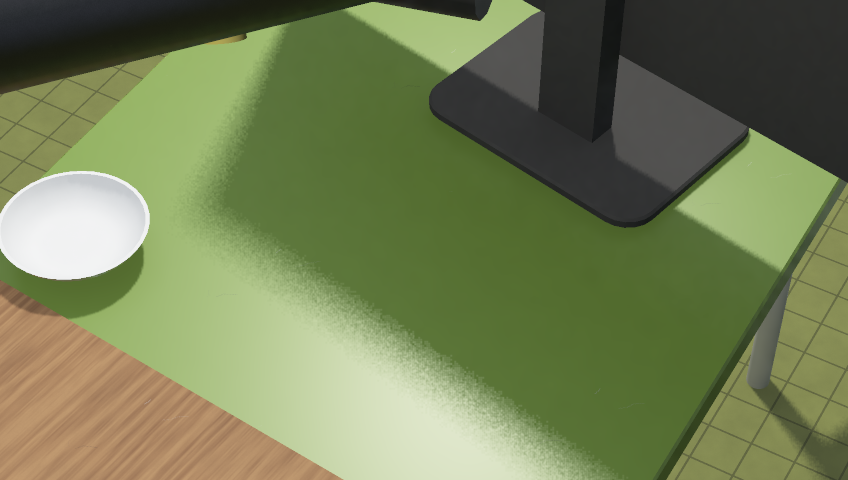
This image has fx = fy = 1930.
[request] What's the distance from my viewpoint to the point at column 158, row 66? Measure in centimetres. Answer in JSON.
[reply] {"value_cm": 159}
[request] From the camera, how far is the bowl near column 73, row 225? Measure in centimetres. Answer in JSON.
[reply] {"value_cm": 146}
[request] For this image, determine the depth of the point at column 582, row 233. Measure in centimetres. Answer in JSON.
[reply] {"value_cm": 146}
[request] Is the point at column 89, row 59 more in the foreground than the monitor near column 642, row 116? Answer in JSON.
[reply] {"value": true}
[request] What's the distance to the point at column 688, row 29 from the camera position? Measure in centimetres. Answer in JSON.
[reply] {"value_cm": 141}
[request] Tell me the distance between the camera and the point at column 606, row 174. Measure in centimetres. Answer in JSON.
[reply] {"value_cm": 149}
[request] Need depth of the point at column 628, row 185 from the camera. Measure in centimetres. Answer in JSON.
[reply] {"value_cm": 148}
